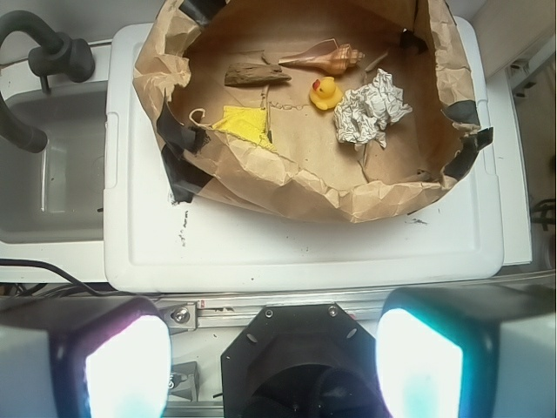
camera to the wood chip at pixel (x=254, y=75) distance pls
0.29 m
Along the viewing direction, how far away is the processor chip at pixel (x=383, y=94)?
processor chip not found
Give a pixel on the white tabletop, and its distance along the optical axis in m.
(x=288, y=244), 0.29 m
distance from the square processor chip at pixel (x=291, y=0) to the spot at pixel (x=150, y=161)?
not in frame
